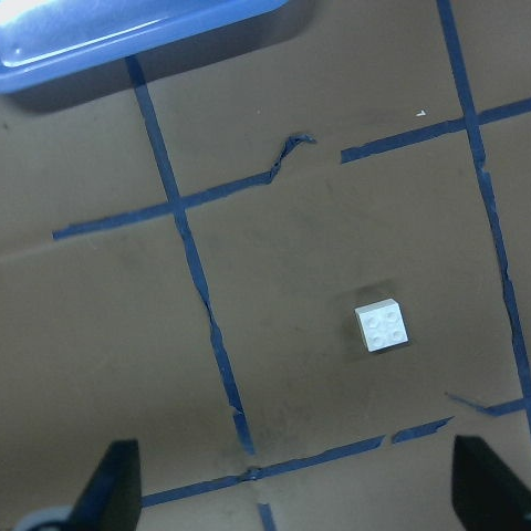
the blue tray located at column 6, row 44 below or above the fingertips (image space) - above
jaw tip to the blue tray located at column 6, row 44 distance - 383 mm
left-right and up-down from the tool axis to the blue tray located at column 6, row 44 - 204 mm to the left and 200 mm up
